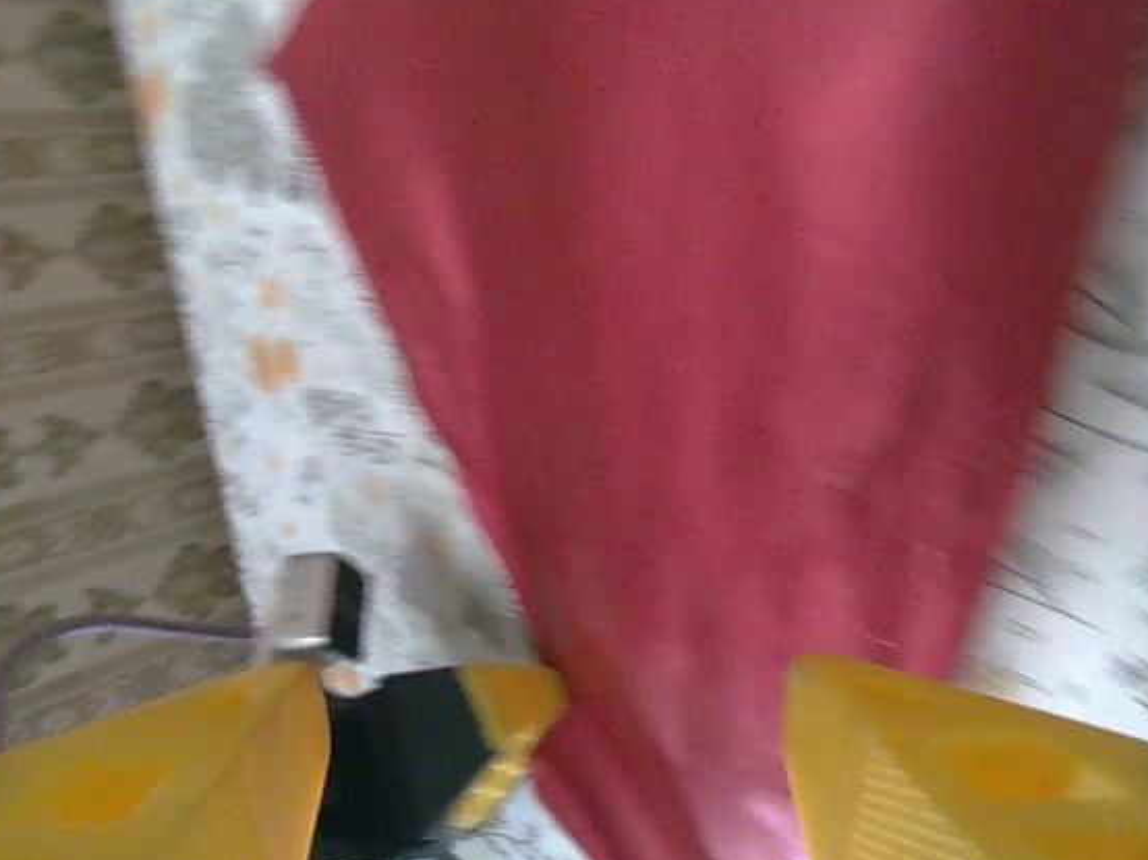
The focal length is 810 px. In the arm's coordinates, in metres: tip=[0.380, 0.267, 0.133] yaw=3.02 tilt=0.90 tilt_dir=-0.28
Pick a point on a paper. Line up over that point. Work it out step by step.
Paper: pixel (747, 266)
Where the gripper would land: (999, 445)
Gap right in the picture ≈ -0.063 m
Gap up in the picture ≈ 0.030 m
Picture right, in the arm's axes = (cos(yaw), sin(yaw)) = (cos(3.02), sin(3.02)) = (-0.993, 0.121)
Picture up, in the arm's axes = (-sin(yaw), cos(yaw)) = (-0.121, -0.993)
Move = gap right × picture right + gap up × picture up = -0.063 × (-0.993, 0.121) + 0.030 × (-0.121, -0.993) = (0.059, -0.037) m
Goal = tip + move = (0.380, 0.267) + (0.059, -0.037) = (0.439, 0.230) m
Length of the move = √(0.059² + (-0.037)²) = 0.070 m
Lined up to begin with (within 0.02 m)? 0.070 ≥ 0.02, so no
